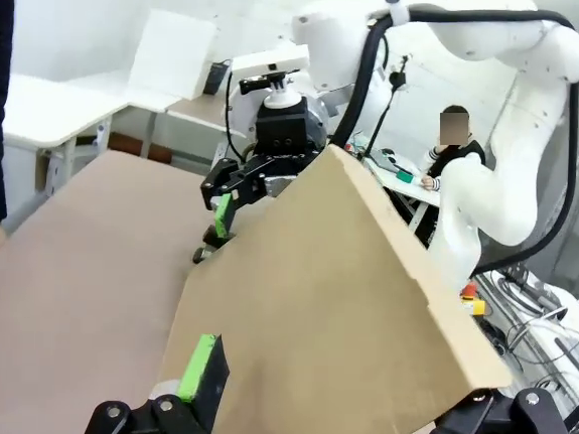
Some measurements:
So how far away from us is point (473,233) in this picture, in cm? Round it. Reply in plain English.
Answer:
The camera is separated from point (473,233) by 68 cm.
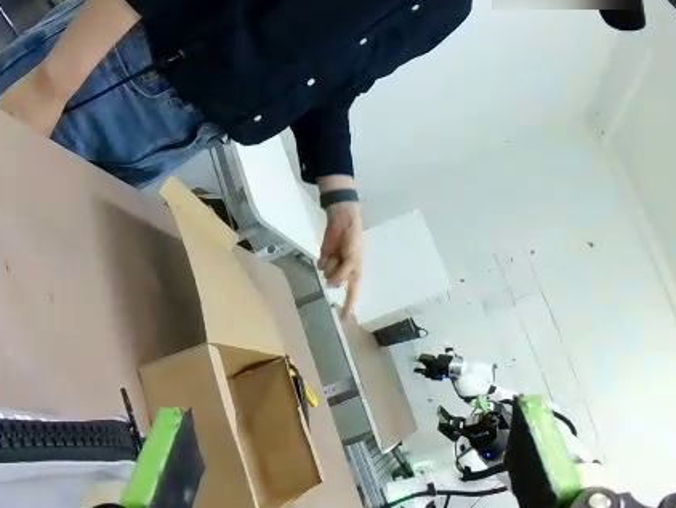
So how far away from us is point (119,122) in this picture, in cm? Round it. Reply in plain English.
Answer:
The camera is separated from point (119,122) by 72 cm.
